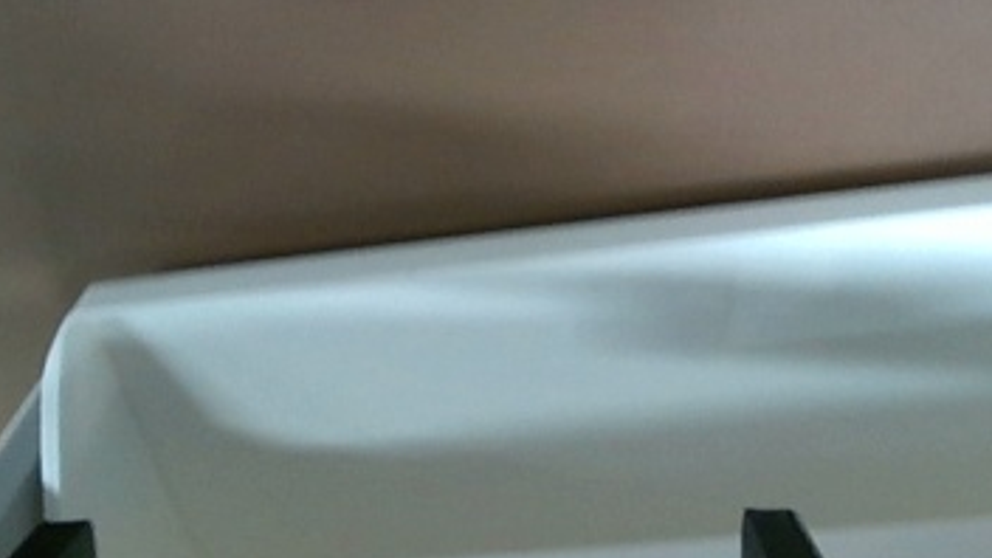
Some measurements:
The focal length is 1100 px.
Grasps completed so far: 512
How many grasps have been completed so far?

512 grasps

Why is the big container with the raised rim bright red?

It isn't red; it's white or pale grey.

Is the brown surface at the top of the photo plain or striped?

Plain

Tell me the sideways distance I'd have to cover to line up with the pulled-out white drawer at pixel (711, 393). In millimeters, please. No need to be exact.

Right by 59 millimetres.

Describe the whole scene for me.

A close, slightly blurry view shows part of a smooth, pale container or drawer with a raised rim and a rounded corner. A plain brown surface lies beyond it, and soft light and shadows fall across the pale inner wall. Two dark gripper tips poke in at the bottom edge.

